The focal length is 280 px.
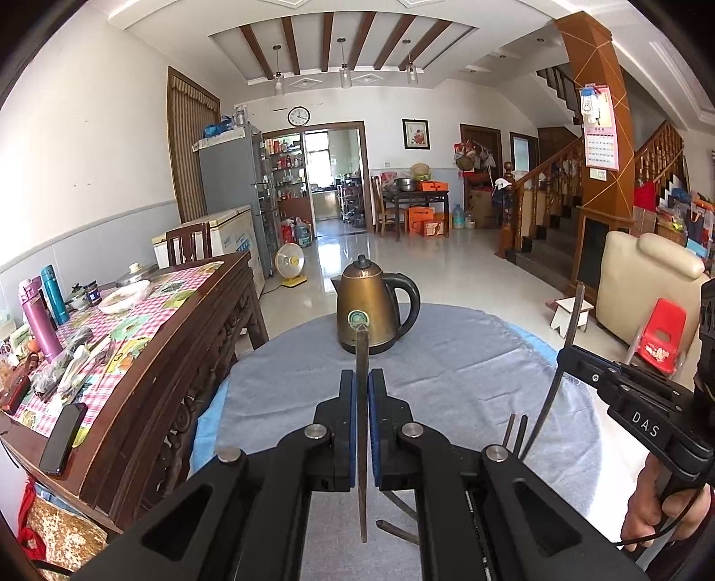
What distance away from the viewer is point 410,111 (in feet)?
12.517

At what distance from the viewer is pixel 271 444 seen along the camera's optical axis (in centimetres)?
44.5

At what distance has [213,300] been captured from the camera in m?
0.645

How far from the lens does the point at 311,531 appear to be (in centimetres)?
29.3

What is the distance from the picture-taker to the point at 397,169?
4296mm

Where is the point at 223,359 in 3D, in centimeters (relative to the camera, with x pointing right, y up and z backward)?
(-35.9, -14.0, -66.9)

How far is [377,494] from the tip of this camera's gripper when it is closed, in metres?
0.332

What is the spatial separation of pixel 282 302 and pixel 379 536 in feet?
7.566

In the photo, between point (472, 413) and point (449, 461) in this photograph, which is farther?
point (472, 413)

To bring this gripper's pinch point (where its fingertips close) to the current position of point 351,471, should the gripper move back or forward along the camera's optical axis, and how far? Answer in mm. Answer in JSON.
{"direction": "back", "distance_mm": 62}

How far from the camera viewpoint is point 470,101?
3.734 metres

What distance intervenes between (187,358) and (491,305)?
2.144m

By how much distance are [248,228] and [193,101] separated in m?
1.819

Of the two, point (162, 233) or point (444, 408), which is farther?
point (162, 233)

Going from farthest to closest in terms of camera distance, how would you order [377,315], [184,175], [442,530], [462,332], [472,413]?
1. [184,175]
2. [462,332]
3. [377,315]
4. [472,413]
5. [442,530]

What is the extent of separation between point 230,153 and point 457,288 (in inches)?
106.14

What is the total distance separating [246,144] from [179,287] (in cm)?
243.8

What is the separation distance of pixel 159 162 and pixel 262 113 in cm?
274.1

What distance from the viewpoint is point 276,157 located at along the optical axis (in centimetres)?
398.7

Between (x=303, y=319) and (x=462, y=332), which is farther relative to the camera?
(x=303, y=319)

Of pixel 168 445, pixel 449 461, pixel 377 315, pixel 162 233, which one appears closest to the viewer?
pixel 449 461

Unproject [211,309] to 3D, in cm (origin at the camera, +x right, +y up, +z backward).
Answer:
(-36.9, -0.5, -63.1)

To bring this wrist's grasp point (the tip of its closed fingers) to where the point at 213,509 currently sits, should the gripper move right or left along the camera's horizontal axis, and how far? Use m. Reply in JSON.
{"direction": "left", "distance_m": 0.034}

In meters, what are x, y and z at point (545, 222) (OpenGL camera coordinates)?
(2.433, 1.092, -2.804)

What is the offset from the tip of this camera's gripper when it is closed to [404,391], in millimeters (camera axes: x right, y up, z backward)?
(100, -140, -420)

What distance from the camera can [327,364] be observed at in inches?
25.72

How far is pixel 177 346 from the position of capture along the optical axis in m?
0.448
